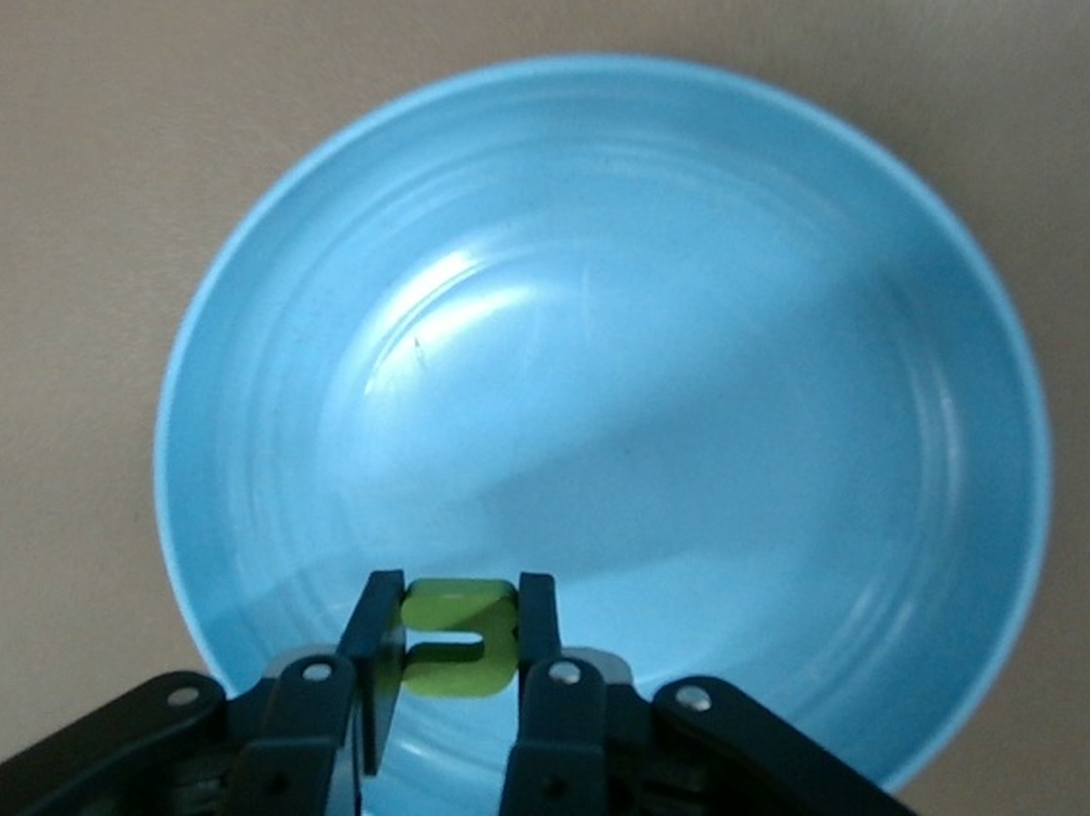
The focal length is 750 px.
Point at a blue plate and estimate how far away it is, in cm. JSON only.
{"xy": [618, 325], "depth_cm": 17.9}
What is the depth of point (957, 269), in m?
0.149
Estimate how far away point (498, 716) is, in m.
0.204
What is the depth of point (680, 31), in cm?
16.9
